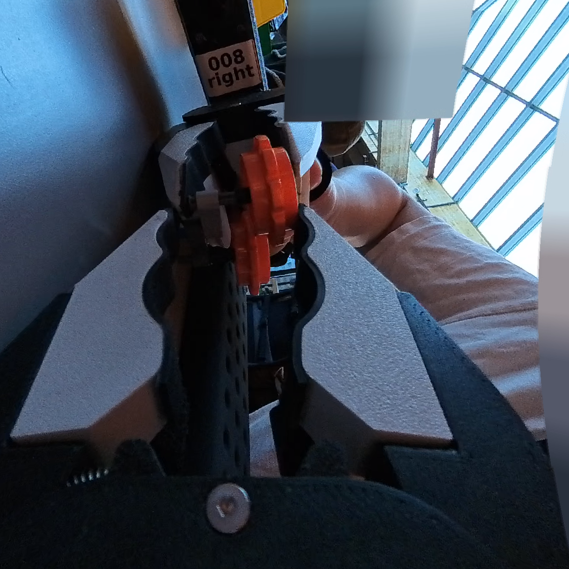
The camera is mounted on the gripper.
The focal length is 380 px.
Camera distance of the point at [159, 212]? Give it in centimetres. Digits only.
12.0
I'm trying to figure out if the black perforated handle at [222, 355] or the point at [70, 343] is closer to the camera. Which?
point at [70, 343]
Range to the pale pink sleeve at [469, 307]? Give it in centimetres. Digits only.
42.8
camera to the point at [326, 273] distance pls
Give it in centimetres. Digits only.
10.1
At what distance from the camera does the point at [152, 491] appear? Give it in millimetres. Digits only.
53
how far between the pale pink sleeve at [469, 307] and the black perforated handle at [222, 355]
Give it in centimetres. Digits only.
31.3
